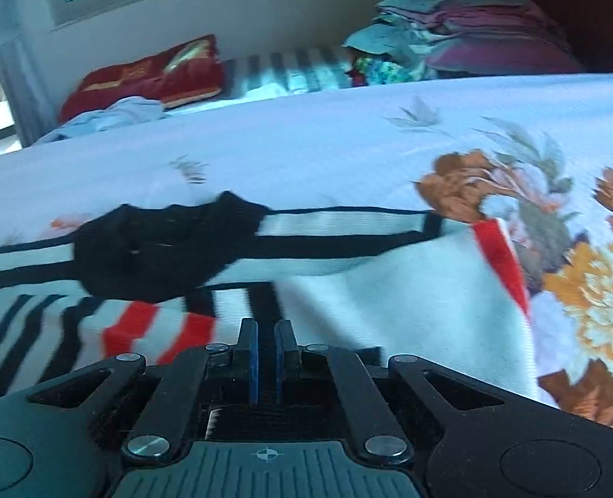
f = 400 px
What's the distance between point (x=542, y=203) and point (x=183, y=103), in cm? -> They're about 117.1 centimetres apart.
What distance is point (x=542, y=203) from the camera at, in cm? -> Roughly 26.8 centimetres from the viewpoint.
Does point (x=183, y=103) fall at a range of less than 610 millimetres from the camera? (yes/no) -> no
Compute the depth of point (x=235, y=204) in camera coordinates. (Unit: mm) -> Maybe 295 millimetres.
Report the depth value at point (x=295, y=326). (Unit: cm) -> Roughly 20.9 centimetres.
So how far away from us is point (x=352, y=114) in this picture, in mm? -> Approximately 398 millimetres.
